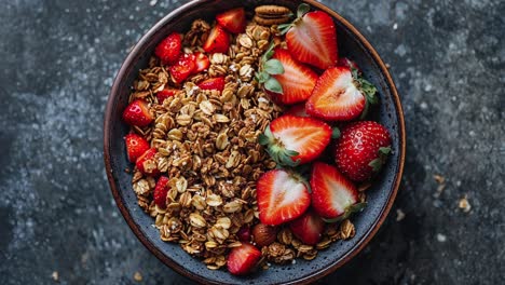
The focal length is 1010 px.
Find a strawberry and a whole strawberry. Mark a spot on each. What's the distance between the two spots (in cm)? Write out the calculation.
Strawberry: at (295, 139), depth: about 54.6 cm
Whole strawberry: at (362, 149), depth: about 54.7 cm
Gap in the image plane: about 3.7 cm
Depth gap = 54.7 - 54.6 = 0.1 cm
Straight-line distance = sqrt(gap in the image plane^2 + depth gap^2) = sqrt(3.7^2 + 0.1^2) = 3.7 cm
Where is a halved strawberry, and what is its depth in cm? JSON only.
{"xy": [340, 95], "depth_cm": 54.6}
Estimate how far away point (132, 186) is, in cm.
57.7
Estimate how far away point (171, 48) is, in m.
0.57
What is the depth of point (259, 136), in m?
0.55
